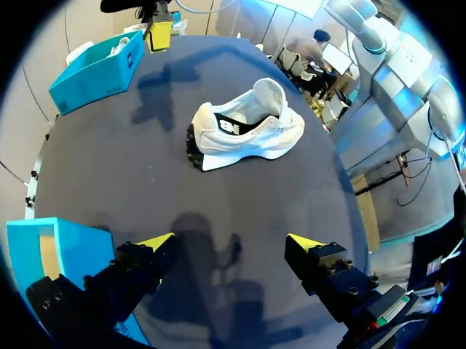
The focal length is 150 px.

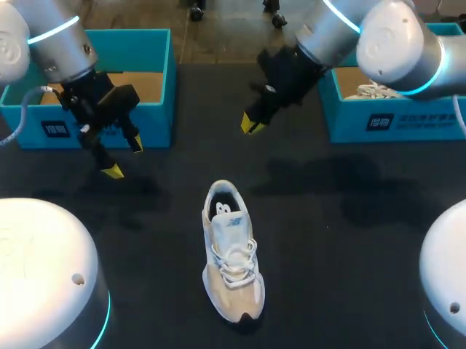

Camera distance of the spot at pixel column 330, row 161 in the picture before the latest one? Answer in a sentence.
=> The camera is 15.7 inches from the spot at pixel column 330, row 161 in the picture before the latest one.
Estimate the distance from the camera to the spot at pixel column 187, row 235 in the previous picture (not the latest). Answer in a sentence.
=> Its depth is about 9.6 inches.
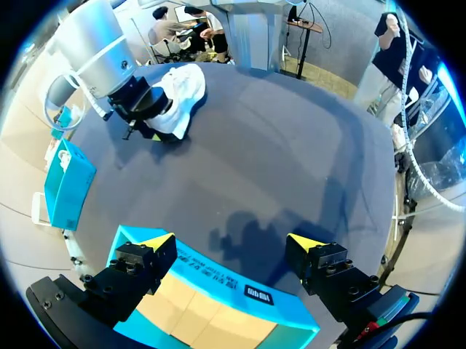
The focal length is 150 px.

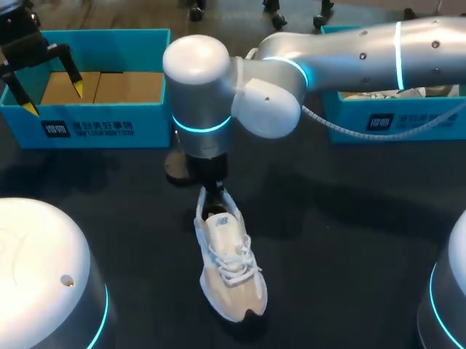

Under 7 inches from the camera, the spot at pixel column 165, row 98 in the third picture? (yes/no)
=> No.
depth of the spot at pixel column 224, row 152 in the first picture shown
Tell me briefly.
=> Estimated at 10.6 inches.
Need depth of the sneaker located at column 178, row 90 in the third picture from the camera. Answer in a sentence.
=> The sneaker located at column 178, row 90 in the third picture sits about 13.7 inches away.
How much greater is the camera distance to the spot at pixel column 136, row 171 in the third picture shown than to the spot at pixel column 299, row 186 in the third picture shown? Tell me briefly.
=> by 2.8 inches
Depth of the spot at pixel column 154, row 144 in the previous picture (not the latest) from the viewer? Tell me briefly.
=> 16.7 inches.
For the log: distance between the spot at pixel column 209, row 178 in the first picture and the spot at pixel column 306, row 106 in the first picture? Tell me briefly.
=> Best guess: 18.4 inches.
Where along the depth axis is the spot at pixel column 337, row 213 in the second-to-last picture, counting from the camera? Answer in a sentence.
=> That's 11.7 inches.
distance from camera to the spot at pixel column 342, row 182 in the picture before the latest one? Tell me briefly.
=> Approximately 12.5 inches.
